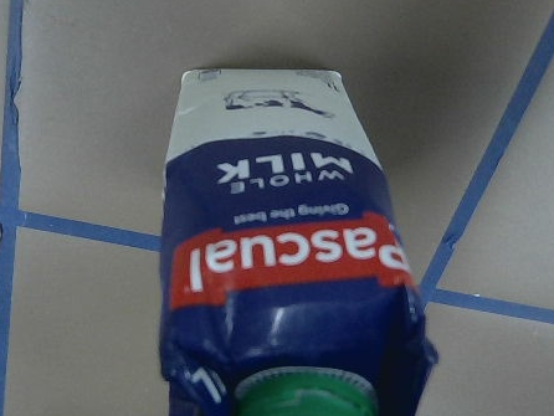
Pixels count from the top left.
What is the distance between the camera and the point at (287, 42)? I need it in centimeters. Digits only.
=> 26.7
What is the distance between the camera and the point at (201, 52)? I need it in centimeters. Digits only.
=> 26.6
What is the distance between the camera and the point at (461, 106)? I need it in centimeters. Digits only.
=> 28.9
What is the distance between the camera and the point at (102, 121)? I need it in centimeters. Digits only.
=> 28.0
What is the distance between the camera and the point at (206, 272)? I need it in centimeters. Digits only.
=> 12.4
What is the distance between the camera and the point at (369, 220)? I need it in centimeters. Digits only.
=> 13.6
